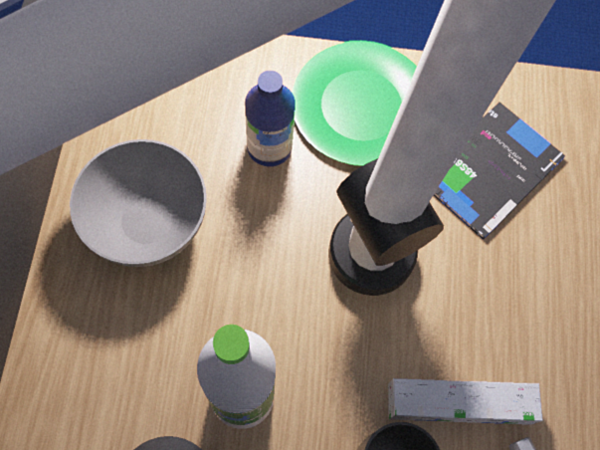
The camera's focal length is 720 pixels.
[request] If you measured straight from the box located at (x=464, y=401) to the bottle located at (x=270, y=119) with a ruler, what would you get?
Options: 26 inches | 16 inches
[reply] 16 inches
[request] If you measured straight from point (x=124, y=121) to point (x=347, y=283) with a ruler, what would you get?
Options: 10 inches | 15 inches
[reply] 15 inches
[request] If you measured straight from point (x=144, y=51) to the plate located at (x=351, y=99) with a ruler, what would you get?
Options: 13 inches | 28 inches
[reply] 28 inches
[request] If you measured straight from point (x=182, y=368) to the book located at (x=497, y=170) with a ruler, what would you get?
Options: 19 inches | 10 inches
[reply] 19 inches
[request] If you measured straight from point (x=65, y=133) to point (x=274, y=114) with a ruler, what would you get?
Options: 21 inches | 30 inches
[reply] 21 inches
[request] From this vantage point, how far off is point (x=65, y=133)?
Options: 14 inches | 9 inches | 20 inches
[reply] 14 inches
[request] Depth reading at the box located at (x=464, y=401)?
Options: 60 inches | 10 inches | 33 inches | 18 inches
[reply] 33 inches
